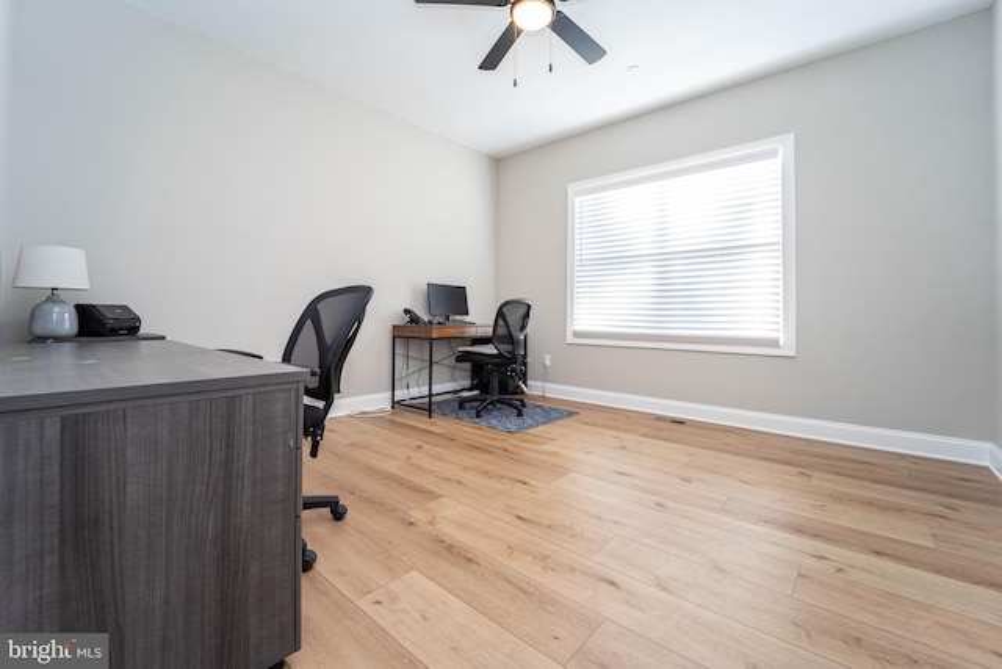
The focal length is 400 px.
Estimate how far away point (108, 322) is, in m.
1.96
